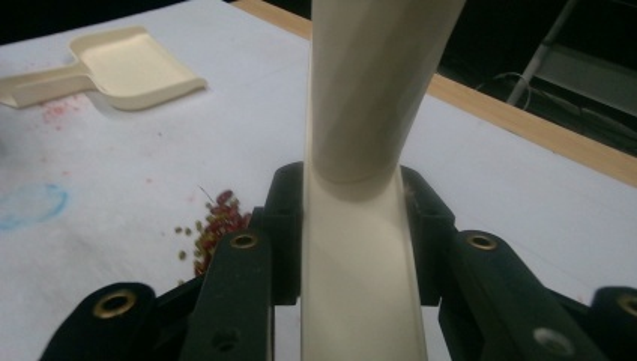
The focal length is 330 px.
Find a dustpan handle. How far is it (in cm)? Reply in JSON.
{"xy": [27, 89], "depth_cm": 32.5}
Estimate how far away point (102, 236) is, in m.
0.237
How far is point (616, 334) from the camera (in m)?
0.055
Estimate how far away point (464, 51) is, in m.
1.668
